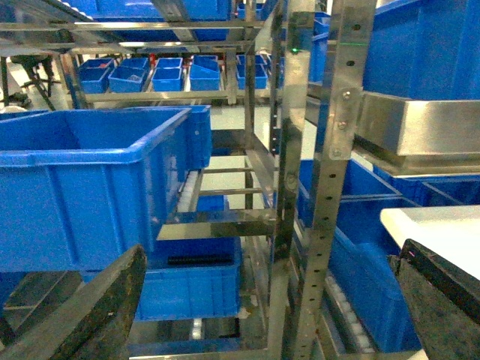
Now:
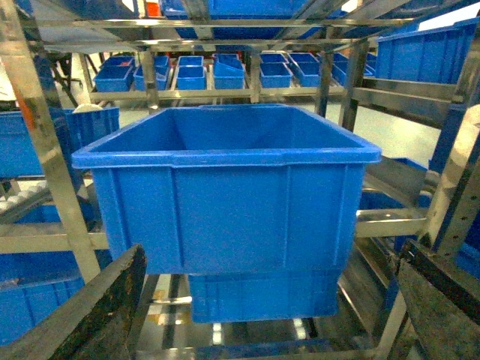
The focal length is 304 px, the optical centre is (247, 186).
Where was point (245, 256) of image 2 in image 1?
[34, 254]
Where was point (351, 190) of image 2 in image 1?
[117, 190]
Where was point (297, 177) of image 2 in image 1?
[57, 177]
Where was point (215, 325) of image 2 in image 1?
hidden
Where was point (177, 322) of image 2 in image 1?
hidden
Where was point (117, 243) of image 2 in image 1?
out of view
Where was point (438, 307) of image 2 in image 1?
on the gripper
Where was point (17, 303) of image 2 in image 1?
out of view
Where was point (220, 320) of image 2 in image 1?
hidden
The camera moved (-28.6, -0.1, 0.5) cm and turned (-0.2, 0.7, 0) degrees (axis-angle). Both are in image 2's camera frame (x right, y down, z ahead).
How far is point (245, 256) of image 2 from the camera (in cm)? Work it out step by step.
In image 1: (34, 254)
Lens distortion: small
Without the rotation = (34, 254) rotated by (0.2, -0.7, 0) degrees = (29, 253)
Parallax in x = 29 - 245 = -216 px
Pixels from centre = 29 - 247 = -218 px
Depth = (focal length · move right - pixels from centre · move ahead) / parallax = (304 · (-28.6) - (-218) · 0.5) / (-216) = (-8694.4 - (-109)) / (-216) = -8585.4 / (-216) = 39.7 cm
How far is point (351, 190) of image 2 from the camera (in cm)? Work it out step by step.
In image 1: (117, 190)
Lens distortion: small
Without the rotation = (117, 190) rotated by (0.2, -0.7, 0) degrees = (113, 189)
Parallax in x = 113 - 351 = -238 px
Pixels from centre = 113 - 247 = -134 px
Depth = (focal length · move right - pixels from centre · move ahead) / parallax = (304 · (-28.6) - (-134) · 0.5) / (-238) = (-8694.4 - (-67)) / (-238) = -8627.4 / (-238) = 36.2 cm
